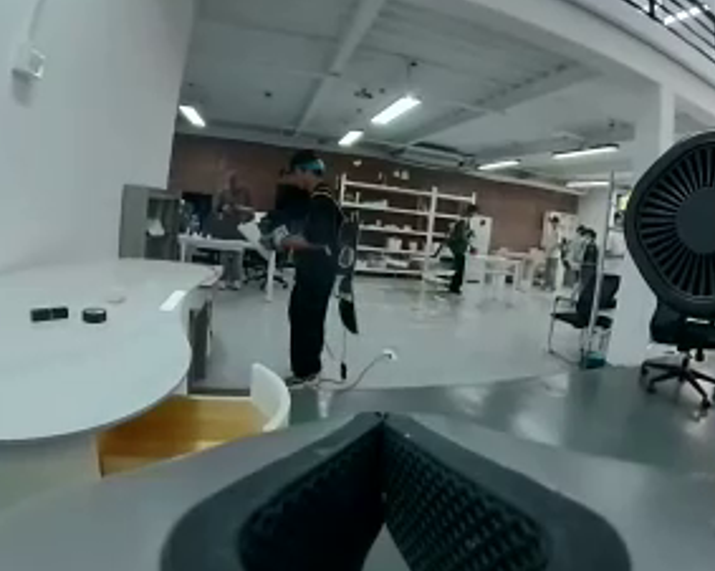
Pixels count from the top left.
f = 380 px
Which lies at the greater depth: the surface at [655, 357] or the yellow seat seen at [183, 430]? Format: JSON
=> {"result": "surface at [655, 357]"}
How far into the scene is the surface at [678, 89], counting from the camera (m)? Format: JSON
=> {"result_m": 2.29}
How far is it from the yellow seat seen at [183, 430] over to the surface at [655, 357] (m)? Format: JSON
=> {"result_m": 3.54}
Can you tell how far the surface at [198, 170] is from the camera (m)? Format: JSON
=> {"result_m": 4.98}
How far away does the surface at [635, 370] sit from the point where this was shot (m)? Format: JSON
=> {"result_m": 2.68}
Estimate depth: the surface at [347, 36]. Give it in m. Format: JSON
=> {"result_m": 2.67}
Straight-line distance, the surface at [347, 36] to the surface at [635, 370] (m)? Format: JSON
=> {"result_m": 3.63}
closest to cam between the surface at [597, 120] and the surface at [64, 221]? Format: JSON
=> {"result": "surface at [64, 221]"}
